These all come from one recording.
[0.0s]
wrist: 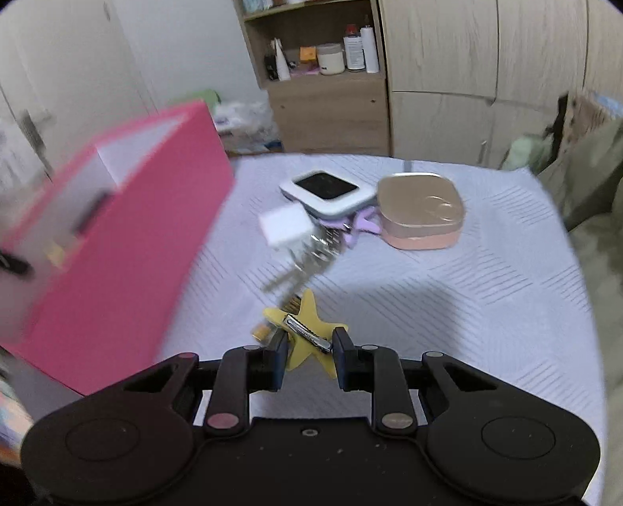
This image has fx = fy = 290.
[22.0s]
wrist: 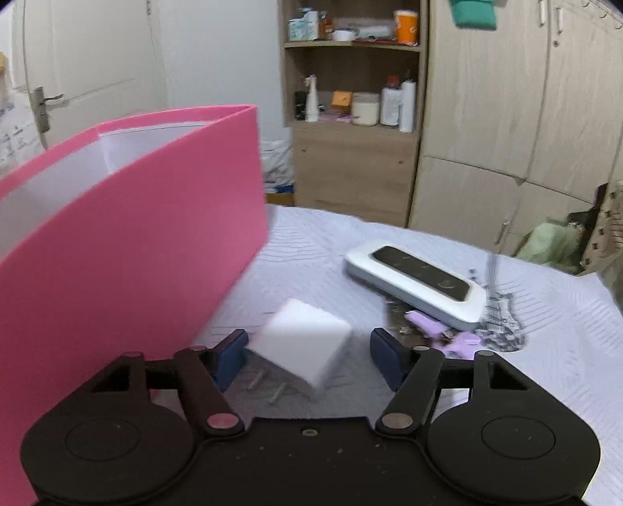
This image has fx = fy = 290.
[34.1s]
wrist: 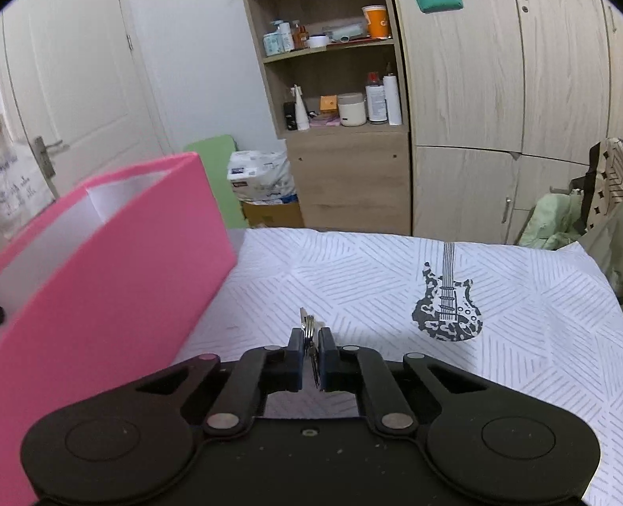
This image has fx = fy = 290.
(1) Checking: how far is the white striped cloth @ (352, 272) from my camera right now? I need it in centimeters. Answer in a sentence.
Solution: The camera sees the white striped cloth @ (352, 272) at a depth of 23.8 cm.
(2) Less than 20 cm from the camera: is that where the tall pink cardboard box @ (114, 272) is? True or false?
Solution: true
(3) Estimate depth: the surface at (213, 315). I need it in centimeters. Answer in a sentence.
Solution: Measured from the camera, the surface at (213, 315) is 22.9 cm away.
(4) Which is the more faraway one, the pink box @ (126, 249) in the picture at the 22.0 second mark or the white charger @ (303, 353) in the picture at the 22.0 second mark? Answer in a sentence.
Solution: Of the pink box @ (126, 249) in the picture at the 22.0 second mark and the white charger @ (303, 353) in the picture at the 22.0 second mark, the more distant from the viewpoint is the white charger.
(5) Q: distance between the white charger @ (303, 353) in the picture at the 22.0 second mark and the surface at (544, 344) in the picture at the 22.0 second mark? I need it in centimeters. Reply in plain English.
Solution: Straight-line distance, the white charger @ (303, 353) in the picture at the 22.0 second mark to the surface at (544, 344) in the picture at the 22.0 second mark: 17.2 cm.
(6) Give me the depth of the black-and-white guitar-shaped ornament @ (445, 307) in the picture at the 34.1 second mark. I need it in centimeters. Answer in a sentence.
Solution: The z-distance from the camera to the black-and-white guitar-shaped ornament @ (445, 307) in the picture at the 34.1 second mark is 19.5 cm.
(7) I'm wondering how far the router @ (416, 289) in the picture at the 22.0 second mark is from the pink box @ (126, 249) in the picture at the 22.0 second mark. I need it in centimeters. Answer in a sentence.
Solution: The Euclidean distance from the pink box @ (126, 249) in the picture at the 22.0 second mark to the router @ (416, 289) in the picture at the 22.0 second mark measures 16.1 cm.
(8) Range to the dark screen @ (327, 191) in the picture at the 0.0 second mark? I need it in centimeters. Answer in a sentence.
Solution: The distance between the camera and the dark screen @ (327, 191) in the picture at the 0.0 second mark comes out to 26.2 cm.
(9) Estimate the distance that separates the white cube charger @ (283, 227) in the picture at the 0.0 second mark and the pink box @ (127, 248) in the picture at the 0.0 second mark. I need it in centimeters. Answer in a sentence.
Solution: Going straight from the white cube charger @ (283, 227) in the picture at the 0.0 second mark to the pink box @ (127, 248) in the picture at the 0.0 second mark covers 12.5 cm.
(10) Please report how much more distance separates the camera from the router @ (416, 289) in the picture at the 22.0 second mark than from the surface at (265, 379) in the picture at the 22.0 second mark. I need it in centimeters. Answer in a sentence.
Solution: Depth-wise, the router @ (416, 289) in the picture at the 22.0 second mark exceeds the surface at (265, 379) in the picture at the 22.0 second mark by 2.8 cm.
